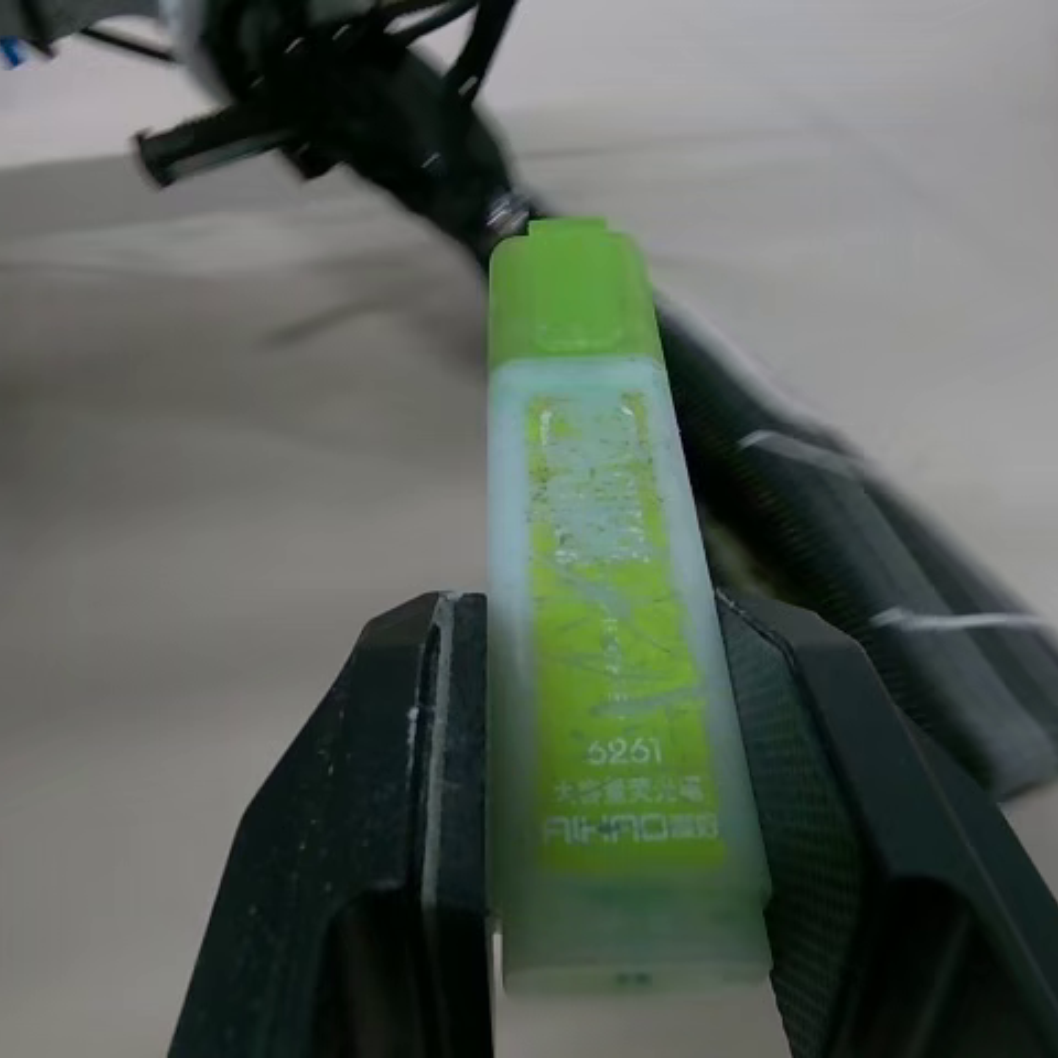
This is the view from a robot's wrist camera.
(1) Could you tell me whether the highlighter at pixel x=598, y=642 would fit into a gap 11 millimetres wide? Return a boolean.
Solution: False
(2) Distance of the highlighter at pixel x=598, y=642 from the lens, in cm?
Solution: 8.4
